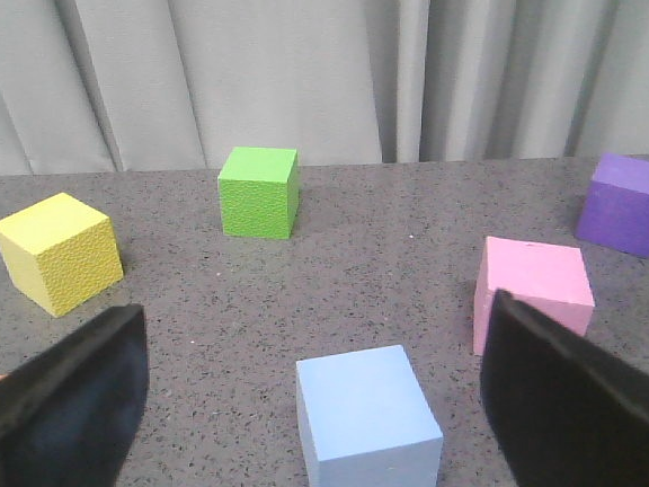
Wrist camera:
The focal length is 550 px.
Query: Is the spot at [79, 82] more remote from the camera than the spot at [162, 271]?
Result: Yes
Query: Is the spot at [381, 372] more remote from the camera than the spot at [203, 64]?
Result: No
Query: Is the spot at [525, 460] more remote from the camera than the spot at [62, 71]?
Result: No
Query: the depth at the spot at [174, 64]?
Result: It's about 52.7 centimeters away.
Query: How far is the spot at [174, 64] away from the spot at [62, 71]?
Result: Roughly 10.9 centimeters.
Query: Estimate the real-world distance between the spot at [525, 460] and the spot at [162, 271].
Result: 40.3 centimeters
